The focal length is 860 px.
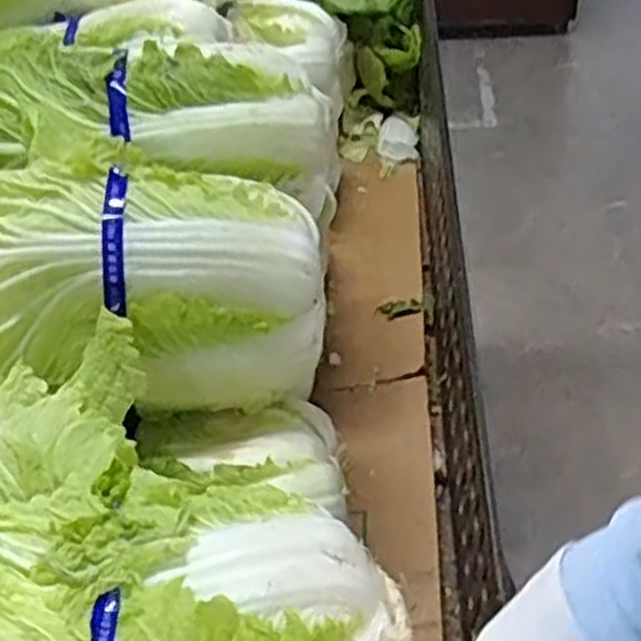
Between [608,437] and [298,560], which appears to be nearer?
[298,560]

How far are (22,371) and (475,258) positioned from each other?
1607 millimetres

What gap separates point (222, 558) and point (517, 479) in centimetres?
118.7

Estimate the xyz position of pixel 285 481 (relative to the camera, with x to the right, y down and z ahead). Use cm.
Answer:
(-2.2, 10.1, 53.7)

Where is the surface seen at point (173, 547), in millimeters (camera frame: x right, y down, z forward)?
(-67, 104, 396)

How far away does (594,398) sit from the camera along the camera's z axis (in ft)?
5.991

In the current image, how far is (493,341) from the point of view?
6.214 ft

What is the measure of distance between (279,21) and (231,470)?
0.655 m

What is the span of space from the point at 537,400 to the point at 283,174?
128.7 cm

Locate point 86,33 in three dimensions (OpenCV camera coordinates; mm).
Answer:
(-214, -262, 821)

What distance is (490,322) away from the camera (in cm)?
203.9

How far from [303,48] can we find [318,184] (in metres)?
0.380

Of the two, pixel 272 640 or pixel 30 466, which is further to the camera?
pixel 30 466

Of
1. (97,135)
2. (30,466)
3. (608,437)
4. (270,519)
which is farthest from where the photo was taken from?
(608,437)

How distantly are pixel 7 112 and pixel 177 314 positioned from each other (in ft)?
0.737

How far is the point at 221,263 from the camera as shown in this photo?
52.8cm

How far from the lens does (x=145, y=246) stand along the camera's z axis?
0.529 m

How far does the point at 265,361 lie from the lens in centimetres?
54.7

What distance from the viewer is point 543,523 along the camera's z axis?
4.783ft

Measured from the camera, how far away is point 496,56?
2800 mm

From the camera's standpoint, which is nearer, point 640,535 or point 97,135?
point 640,535

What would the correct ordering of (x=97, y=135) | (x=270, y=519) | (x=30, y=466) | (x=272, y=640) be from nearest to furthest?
(x=272, y=640), (x=270, y=519), (x=30, y=466), (x=97, y=135)

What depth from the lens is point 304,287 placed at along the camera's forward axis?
0.554 m
